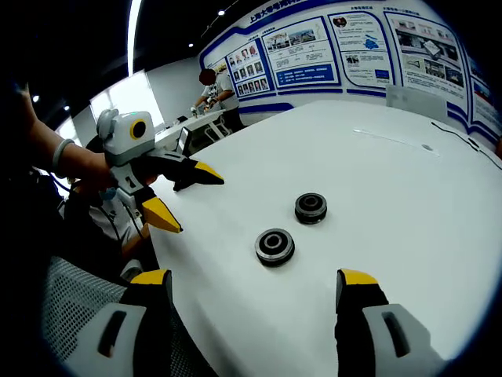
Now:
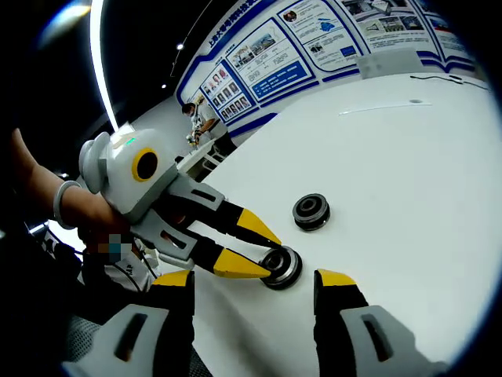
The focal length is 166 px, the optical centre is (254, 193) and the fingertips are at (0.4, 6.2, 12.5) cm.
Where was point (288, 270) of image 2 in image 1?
[284, 251]
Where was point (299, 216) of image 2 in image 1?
[300, 208]
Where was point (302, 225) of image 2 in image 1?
[300, 217]
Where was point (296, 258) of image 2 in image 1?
[291, 243]
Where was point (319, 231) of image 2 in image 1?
[314, 226]
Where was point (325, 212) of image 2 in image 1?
[323, 212]
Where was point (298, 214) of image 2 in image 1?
[300, 206]
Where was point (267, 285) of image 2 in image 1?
[259, 259]
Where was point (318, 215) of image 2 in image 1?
[317, 213]
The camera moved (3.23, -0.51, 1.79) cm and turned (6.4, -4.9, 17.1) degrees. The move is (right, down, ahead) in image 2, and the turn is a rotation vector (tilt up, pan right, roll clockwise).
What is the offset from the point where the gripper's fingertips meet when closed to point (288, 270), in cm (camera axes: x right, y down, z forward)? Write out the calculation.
Same point in image 1: (284, 251)
Lens distortion: small
With the camera's turn undone = (284, 251) rotated by (-6.4, 4.9, -17.1) degrees = (320, 260)
Shift in x = 320 - 288 = 32 px
Pixels from centre = 320 - 254 = 66 px
Depth = (focal length · move right - pixels from centre · move ahead) / shift = (166 · 3.23 - 66 · 1.79) / 32 = (536.18 - 118.14) / 32 = 418.04 / 32 = 13.1 cm
Right of the camera ≈ 3.0 cm
Down from the camera ≈ 6.6 cm
From the fingertips = (right, down, depth) - fingertips = (3.0, 6.6, 13.1) - (0.4, 6.2, 12.5) = (2.6, 0.4, 0.6) cm
If I closed now, would that point be between the fingertips? maybe
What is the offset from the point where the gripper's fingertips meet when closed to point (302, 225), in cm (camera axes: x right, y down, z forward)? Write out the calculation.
Same point in image 1: (300, 217)
Lens distortion: small
With the camera's turn undone = (300, 217) rotated by (-6.4, 4.9, -17.1) degrees = (325, 219)
Shift in x = 325 - 302 = 23 px
Pixels from centre = 325 - 254 = 71 px
Depth = (focal length · move right - pixels from centre · move ahead) / shift = (166 · 3.23 - 71 · 1.79) / 23 = (536.18 - 127.09) / 23 = 409.09 / 23 = 17.8 cm
Right of the camera ≈ 5.4 cm
Down from the camera ≈ 3.6 cm
From the fingertips = (right, down, depth) - fingertips = (5.4, 3.6, 17.8) - (0.4, 6.2, 12.5) = (5.0, -2.6, 5.3) cm
If I closed now, would that point be between the fingertips? no
